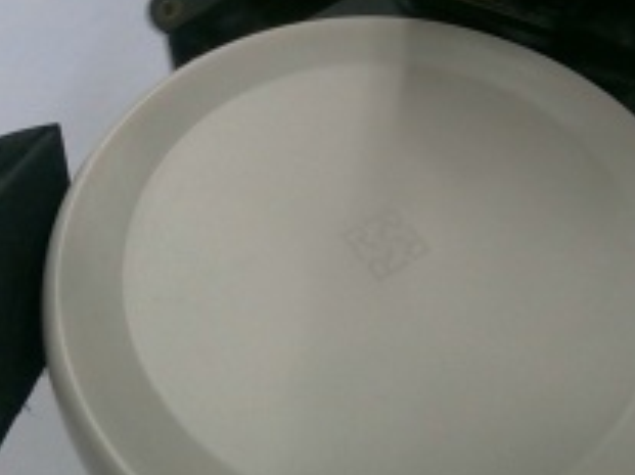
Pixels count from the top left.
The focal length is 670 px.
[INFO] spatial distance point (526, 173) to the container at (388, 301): 2.6 cm
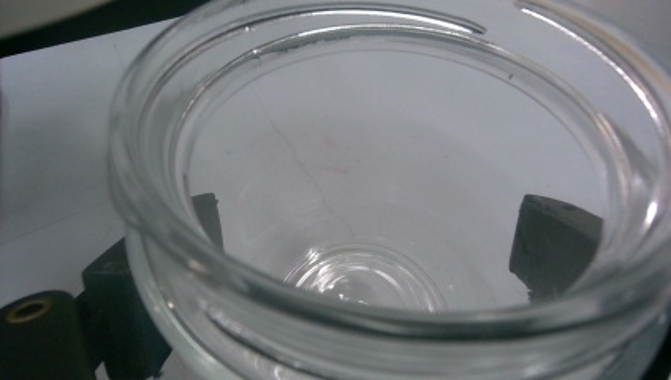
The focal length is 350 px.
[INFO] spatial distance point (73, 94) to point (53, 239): 16.2 cm
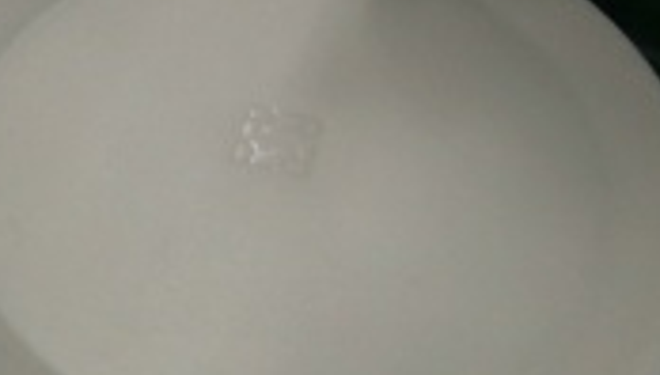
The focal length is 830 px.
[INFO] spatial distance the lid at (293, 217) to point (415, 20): 2.8 cm
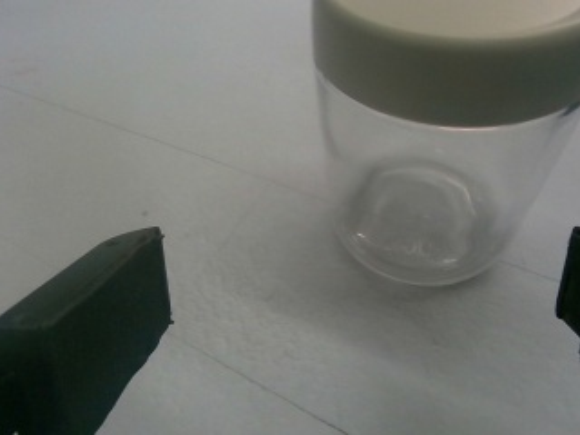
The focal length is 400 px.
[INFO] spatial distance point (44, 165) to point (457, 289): 24.4 cm
